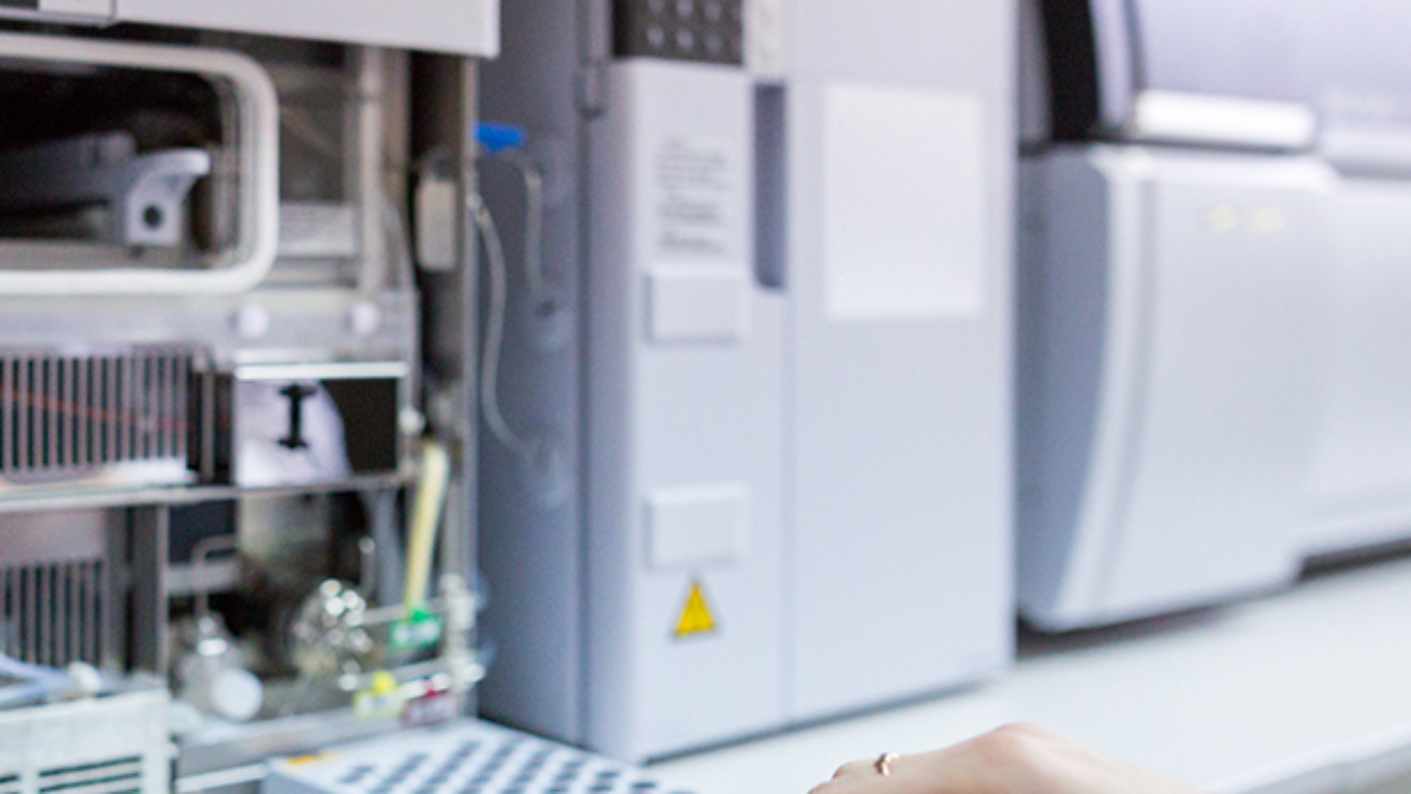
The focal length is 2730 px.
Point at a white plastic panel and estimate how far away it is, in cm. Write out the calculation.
Position in the image: (673, 425)
Endpoints: (673, 67), (680, 749)
Apparent size = √((680 − 673)² + (749 − 67)²) = 682 px
Real size ≈ 24.4 cm
Distance from the camera = focal length × real size / apparent size = 2730 × 24.4 / 682 = 97.7 cm
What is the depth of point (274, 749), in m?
0.913
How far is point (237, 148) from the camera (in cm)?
90.2
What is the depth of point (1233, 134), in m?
1.228
